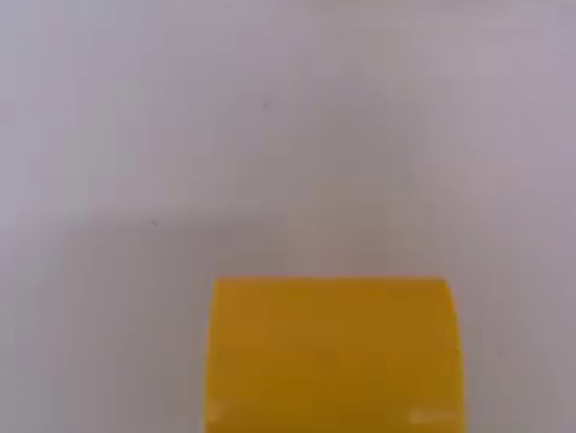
(1) How far into the scene is the yellow block at pixel [335, 385], counting from the camera? Use cm. No need to be exact.
Solution: 7 centimetres.
(2) From this vantage point, how far off is pixel [564, 48]? Use cm. No need to be exact.
Solution: 10 centimetres.
(3) Estimate the camera's range to pixel [110, 156]. Use cm. No need to be exact.
Solution: 11 centimetres.
(4) So how far is pixel [189, 195] from pixel [164, 8]? Use cm. No need to be exact.
Solution: 3 centimetres.
